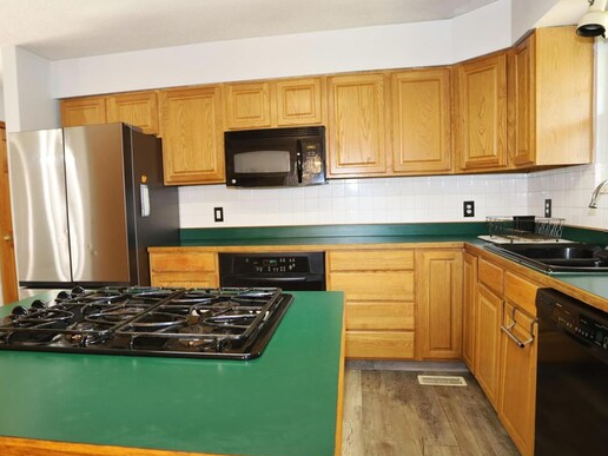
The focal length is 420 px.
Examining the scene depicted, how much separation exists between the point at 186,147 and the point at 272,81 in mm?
824

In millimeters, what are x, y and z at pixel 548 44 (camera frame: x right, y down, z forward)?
(1335, -1007, 2381)

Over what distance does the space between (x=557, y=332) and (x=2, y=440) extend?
1.53 meters

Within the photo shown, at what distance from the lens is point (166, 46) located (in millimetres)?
3159

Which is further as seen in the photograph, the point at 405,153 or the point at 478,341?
the point at 405,153

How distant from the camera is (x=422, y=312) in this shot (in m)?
2.81

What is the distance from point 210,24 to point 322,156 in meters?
1.18

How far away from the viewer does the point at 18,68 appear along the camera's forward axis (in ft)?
9.75

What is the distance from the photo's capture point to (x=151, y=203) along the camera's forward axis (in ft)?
9.89

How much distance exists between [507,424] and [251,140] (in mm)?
2304

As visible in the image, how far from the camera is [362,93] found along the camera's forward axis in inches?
120

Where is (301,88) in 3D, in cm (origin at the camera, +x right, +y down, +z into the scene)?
(-3, -102, 308)

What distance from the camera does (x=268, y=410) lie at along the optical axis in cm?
60

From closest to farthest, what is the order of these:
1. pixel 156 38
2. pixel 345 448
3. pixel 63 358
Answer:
1. pixel 63 358
2. pixel 345 448
3. pixel 156 38

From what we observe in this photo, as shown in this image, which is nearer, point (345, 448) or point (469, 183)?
point (345, 448)

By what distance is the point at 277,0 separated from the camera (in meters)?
2.56

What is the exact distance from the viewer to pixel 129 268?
9.03 ft

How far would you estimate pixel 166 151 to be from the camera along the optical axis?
3197mm

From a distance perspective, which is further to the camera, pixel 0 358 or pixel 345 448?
pixel 345 448

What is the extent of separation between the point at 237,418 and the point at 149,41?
10.4 ft

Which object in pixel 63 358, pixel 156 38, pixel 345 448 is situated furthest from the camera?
pixel 156 38

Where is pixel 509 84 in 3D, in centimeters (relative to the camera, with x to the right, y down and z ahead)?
(129, -91, 272)

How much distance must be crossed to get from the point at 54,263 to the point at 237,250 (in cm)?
129
